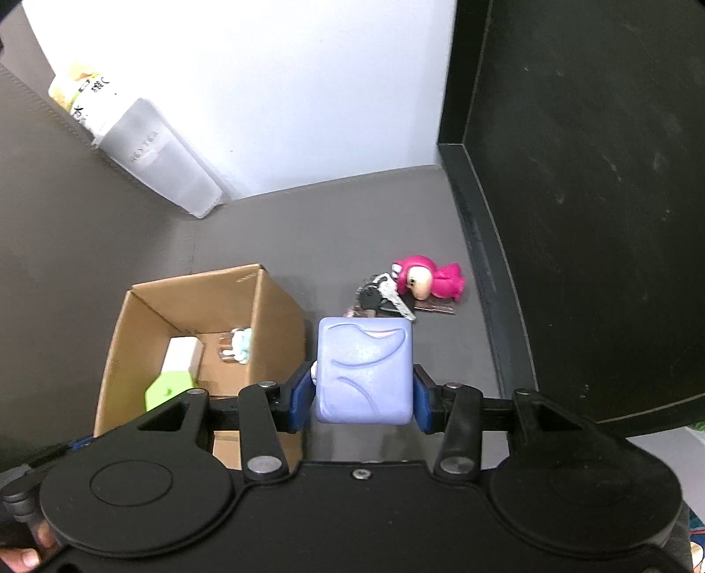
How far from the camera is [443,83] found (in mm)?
298

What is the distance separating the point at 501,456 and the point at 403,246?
0.23m

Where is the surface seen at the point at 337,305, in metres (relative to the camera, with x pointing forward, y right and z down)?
(0.324, -0.023, 0.008)

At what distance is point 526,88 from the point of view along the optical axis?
0.21m

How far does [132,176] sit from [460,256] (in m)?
0.42

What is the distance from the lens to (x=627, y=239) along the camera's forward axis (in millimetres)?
142

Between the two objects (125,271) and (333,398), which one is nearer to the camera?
(333,398)

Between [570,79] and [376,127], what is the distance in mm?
246

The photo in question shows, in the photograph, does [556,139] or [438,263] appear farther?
[438,263]

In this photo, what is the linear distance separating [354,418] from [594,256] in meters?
0.18

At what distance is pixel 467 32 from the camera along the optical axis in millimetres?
232

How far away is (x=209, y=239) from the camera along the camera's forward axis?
0.39 meters

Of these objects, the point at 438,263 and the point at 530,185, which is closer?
the point at 530,185

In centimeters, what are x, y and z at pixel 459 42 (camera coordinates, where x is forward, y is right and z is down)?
(24.4, 9.9, -25.5)

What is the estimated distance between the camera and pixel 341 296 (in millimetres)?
328

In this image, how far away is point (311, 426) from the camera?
27.8 centimetres

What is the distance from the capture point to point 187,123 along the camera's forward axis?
0.33 m

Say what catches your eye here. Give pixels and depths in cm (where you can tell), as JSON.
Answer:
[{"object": "labelled pack", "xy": [81, 96]}, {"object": "tall black panel", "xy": [595, 199], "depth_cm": 16.7}, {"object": "lavender cube toy", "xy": [364, 370], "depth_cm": 11.9}, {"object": "box", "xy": [272, 326], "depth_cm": 24.0}]
